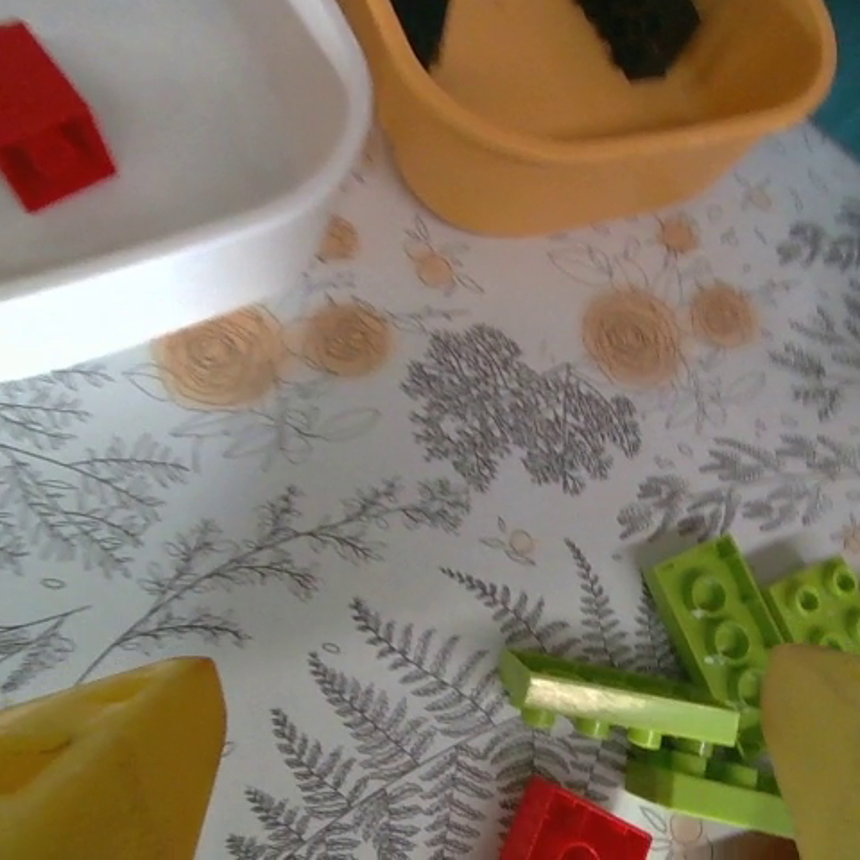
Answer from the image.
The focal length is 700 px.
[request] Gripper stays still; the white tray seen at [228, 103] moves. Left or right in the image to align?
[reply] right
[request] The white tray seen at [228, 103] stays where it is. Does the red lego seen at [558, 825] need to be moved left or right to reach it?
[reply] left
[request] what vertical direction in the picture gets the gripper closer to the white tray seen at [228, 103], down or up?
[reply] up
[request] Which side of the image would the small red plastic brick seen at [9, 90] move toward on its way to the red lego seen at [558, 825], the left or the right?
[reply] right
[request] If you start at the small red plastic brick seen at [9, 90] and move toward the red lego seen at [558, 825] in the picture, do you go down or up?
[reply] down
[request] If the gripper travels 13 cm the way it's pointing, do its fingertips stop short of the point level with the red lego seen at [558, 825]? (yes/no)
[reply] no
